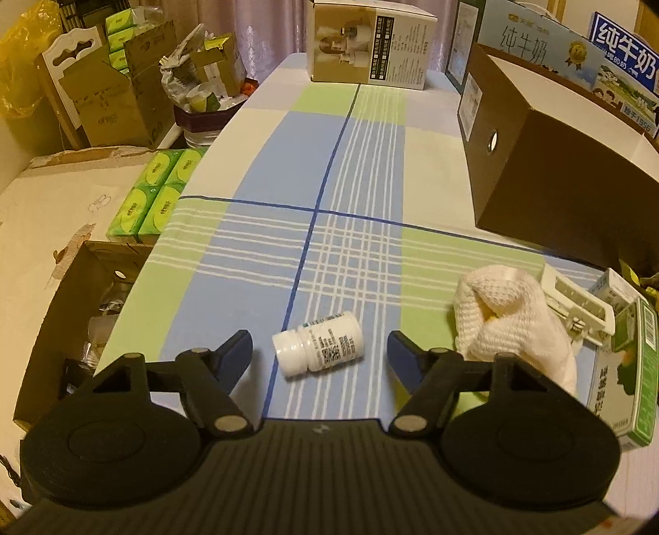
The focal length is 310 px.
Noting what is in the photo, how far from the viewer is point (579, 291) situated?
178mm

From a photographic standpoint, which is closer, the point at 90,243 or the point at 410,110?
the point at 410,110

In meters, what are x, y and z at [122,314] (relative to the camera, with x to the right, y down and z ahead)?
(-0.145, 0.037, 0.186)

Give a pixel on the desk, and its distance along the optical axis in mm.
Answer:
(255, 165), 286 mm

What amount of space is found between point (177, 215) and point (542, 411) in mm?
274

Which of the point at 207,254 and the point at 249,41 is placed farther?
the point at 249,41

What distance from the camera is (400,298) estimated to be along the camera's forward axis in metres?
0.205

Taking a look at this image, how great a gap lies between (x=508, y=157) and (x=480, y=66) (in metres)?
0.170

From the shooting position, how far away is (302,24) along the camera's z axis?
1.054 meters

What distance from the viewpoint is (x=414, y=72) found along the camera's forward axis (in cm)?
39.9

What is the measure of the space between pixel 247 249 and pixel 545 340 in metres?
0.205

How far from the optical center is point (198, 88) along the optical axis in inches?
30.22

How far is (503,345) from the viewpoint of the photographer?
13.9 centimetres

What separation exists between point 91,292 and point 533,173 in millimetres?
627

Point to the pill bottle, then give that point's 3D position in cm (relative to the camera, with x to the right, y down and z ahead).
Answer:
(319,348), at (-0.2, 4.4, 15.6)

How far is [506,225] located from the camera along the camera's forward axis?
9.17 inches

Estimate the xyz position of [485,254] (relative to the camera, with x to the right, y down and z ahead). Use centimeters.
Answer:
(13.5, -0.7, 23.2)

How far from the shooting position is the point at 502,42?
0.326 metres

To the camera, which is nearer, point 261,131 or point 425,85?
point 261,131
